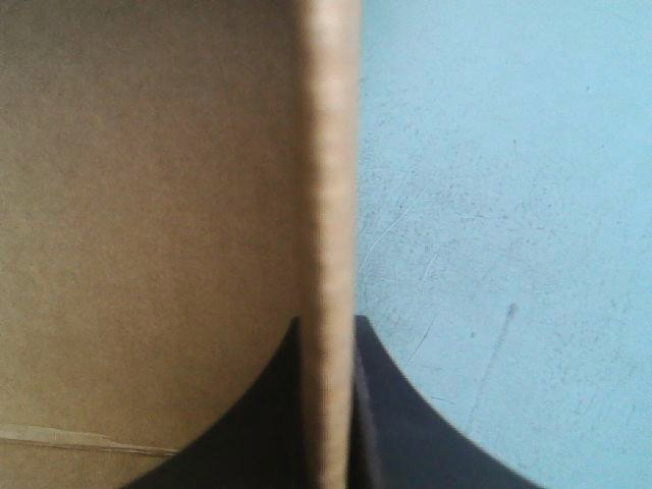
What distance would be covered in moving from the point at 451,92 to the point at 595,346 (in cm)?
24.1

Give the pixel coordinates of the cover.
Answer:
(163,224)

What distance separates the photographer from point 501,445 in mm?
374

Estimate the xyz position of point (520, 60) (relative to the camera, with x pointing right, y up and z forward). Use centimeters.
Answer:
(17.8, 14.6, 46.3)

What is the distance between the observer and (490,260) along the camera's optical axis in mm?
411

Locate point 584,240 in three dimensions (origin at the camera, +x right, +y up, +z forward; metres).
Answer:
(0.214, -0.017, 0.418)

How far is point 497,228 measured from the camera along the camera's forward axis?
419 mm

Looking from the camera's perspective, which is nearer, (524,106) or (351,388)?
(351,388)

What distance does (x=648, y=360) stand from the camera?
39.4cm

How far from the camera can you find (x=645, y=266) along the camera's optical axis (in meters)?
0.414

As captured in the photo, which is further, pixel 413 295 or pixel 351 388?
pixel 413 295

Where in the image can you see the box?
(153, 204)

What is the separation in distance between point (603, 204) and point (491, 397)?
7.45 inches

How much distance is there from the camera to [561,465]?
372 mm

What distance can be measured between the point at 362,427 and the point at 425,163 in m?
0.375

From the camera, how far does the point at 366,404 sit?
81 millimetres

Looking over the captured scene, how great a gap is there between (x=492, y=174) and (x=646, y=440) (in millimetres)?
232

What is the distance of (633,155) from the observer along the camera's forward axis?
44.1 cm
